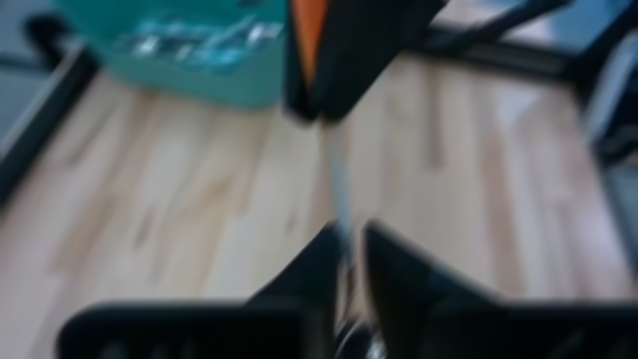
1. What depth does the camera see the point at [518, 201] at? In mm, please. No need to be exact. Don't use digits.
four hundred nineteen millimetres
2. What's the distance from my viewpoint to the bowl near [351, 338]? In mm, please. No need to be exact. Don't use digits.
three hundred fifteen millimetres
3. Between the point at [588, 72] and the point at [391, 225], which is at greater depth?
the point at [588, 72]
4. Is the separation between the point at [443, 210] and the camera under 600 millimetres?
yes
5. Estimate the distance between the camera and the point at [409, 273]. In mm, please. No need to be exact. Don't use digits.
seventy millimetres
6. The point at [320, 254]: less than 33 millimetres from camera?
no
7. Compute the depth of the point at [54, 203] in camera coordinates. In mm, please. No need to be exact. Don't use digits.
three hundred forty-nine millimetres
